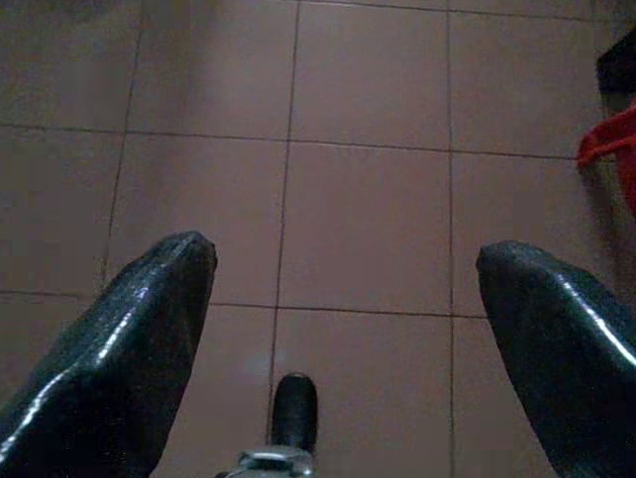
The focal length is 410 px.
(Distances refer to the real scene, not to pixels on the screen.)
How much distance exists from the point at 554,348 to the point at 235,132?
30.28 inches

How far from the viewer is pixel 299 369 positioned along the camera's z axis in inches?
26.18

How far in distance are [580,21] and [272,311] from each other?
2.843 ft

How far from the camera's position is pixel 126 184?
775 millimetres

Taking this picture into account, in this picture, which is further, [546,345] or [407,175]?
[407,175]

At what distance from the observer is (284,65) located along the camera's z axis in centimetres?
81.1

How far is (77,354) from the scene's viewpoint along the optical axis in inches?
2.33

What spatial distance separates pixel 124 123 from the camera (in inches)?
31.52

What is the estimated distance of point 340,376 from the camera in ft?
2.170

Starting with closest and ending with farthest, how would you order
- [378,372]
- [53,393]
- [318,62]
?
[53,393]
[378,372]
[318,62]

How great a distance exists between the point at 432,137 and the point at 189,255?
0.753 meters

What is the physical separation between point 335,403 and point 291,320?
0.482 feet

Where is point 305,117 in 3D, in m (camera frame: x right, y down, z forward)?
(-0.023, -0.225, 0.765)

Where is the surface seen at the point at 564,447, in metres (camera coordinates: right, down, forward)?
(0.041, 0.035, 0.069)

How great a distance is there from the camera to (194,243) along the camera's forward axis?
3.67 inches

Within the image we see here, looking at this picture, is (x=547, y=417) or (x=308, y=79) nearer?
(x=547, y=417)

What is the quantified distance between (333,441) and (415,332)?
0.213 m

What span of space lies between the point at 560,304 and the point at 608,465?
0.078 feet

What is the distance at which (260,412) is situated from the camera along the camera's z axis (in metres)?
0.698

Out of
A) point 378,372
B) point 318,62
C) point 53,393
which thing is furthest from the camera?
point 318,62

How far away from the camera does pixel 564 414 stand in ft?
0.225

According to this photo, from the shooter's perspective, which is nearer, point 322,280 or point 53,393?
point 53,393

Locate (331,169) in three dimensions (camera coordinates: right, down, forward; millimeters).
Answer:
(25, -126, 745)
